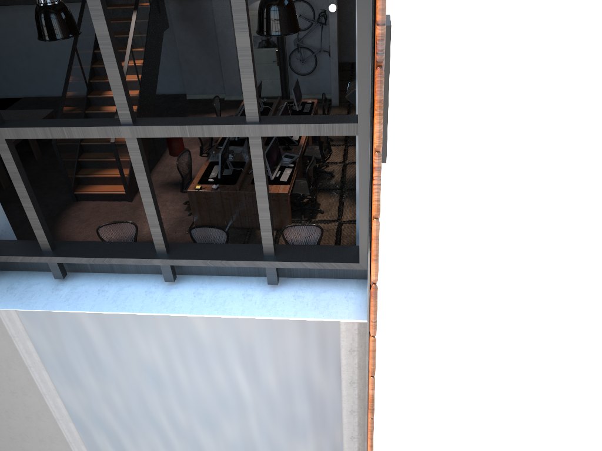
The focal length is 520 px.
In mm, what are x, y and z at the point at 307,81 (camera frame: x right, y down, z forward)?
(178, -3804, 13740)

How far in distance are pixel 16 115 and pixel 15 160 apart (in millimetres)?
11060

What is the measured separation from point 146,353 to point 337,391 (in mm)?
1503

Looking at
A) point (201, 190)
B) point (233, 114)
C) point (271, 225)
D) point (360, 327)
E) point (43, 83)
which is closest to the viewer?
point (271, 225)

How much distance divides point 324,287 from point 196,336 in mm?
1325

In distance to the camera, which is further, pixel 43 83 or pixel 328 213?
pixel 43 83

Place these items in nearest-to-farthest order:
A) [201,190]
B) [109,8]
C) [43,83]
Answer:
[201,190] → [109,8] → [43,83]

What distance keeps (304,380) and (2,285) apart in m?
2.18

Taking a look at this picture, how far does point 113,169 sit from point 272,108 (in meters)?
3.65

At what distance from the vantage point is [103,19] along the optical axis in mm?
2243

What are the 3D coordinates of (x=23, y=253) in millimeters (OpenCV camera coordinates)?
(-1627, 167, 3053)

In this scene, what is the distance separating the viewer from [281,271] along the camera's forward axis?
10.1ft

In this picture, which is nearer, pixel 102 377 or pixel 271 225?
pixel 271 225

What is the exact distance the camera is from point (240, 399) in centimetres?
423

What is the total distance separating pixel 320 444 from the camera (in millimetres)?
4471

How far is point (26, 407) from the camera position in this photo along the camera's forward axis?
15.2 feet

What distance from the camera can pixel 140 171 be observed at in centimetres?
267

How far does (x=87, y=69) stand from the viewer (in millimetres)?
10621

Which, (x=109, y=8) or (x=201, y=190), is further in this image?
(x=109, y=8)

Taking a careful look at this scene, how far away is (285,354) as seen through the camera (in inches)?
152

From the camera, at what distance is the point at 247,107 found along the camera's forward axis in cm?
241

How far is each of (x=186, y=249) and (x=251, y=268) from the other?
0.39 m

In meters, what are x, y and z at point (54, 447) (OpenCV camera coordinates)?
(-2.36, 2.13, 4.99)
